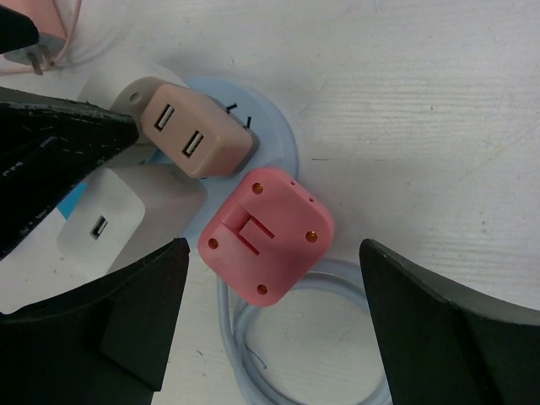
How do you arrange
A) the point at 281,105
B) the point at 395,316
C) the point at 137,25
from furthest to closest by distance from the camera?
1. the point at 137,25
2. the point at 281,105
3. the point at 395,316

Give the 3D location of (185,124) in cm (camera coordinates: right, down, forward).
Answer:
(-3.9, -3.5, 14.0)

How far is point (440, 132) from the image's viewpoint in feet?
0.582

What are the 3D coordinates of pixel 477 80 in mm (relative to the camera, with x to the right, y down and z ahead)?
(103, -65, 169)

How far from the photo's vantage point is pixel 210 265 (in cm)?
18.0

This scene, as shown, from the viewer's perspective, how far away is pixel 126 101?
14.0 cm

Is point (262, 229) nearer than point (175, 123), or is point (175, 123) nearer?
point (175, 123)

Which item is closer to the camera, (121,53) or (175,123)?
(175,123)

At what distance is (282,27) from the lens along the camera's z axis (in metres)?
0.193

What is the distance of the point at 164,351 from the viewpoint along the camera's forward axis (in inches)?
4.65

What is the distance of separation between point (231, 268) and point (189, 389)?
0.141 metres

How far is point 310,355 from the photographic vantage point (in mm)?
220

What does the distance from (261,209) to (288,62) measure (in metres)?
0.093

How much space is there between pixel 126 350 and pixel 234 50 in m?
0.179

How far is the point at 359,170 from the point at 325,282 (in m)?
0.072

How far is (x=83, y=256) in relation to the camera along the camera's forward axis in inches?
6.06

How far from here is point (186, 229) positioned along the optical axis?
7.94 inches
